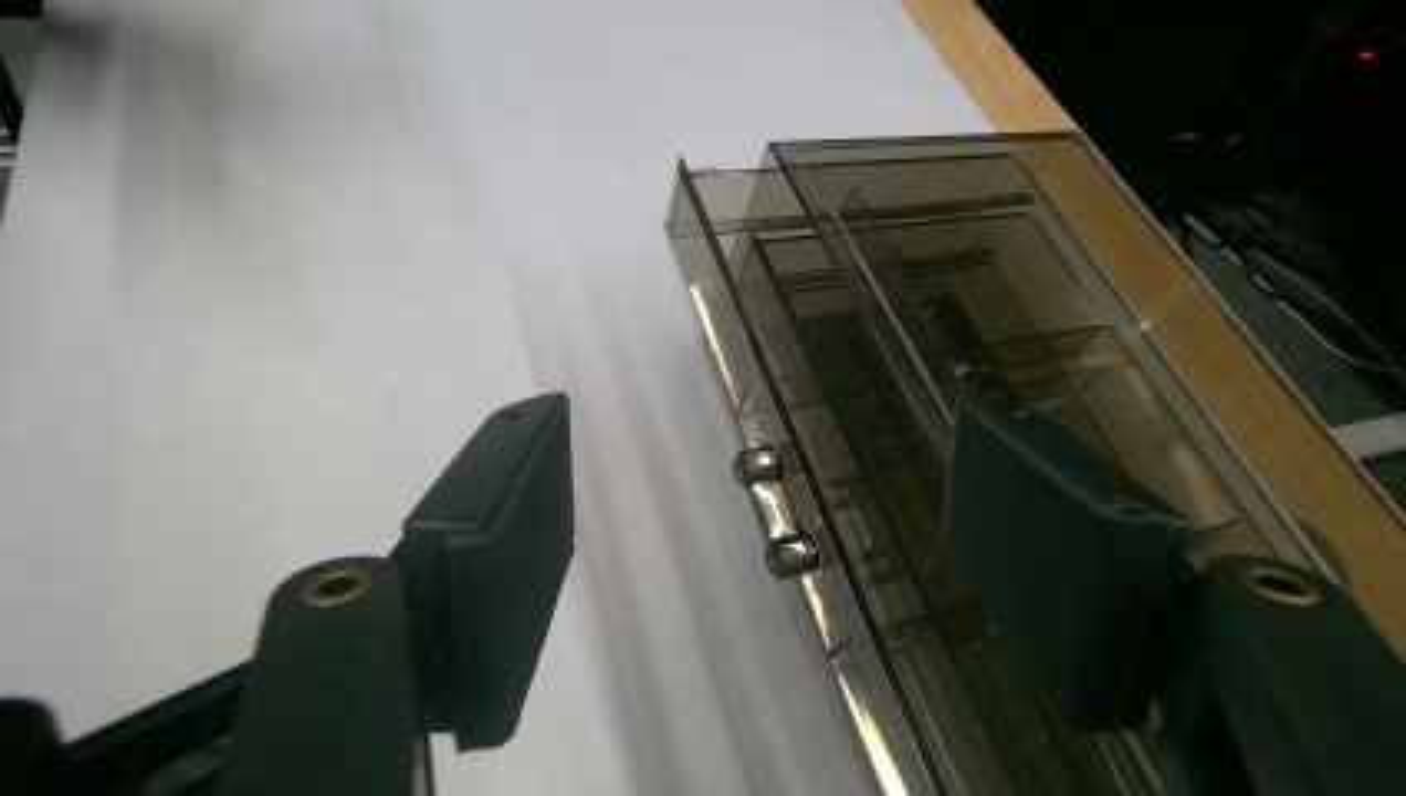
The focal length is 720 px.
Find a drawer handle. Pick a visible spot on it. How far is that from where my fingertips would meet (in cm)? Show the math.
Where the fingertips would meet: at (758, 439), depth ≈ 11.2 cm
Drawer handle: at (794, 555), depth ≈ 17.6 cm
Ahead = object depth - fingertip depth = 17.6 - 11.2 = 6.4 cm
Right of the fingertips ≈ 1.4 cm
Down from the fingertips ≈ 3.2 cm
Total distance = √(ahead² + right² + down²) = √(6.4² + 1.4² + 3.2²) = 7.3 cm
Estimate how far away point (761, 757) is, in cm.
23.0
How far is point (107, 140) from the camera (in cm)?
31.2
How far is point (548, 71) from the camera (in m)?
0.403
